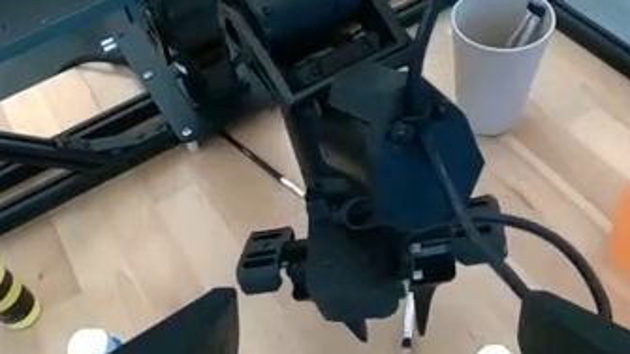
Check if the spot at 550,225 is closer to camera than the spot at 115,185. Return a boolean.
true
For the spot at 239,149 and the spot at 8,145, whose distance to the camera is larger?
the spot at 239,149
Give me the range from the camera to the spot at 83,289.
548 millimetres
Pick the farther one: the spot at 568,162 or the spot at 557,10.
the spot at 557,10
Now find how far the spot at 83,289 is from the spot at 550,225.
420 millimetres
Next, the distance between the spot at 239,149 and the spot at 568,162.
322 millimetres
